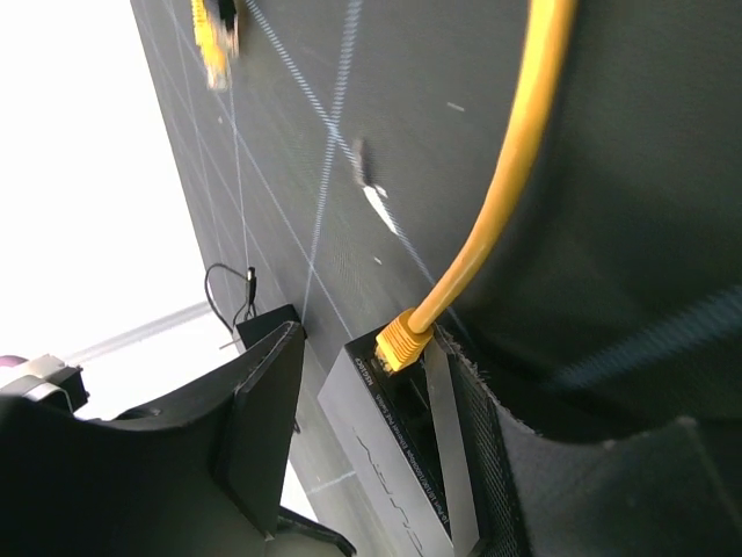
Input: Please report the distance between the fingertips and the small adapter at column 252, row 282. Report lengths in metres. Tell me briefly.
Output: Close to 0.215 metres.
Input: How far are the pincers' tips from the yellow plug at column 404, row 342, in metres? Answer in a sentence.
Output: That's about 0.014 metres.
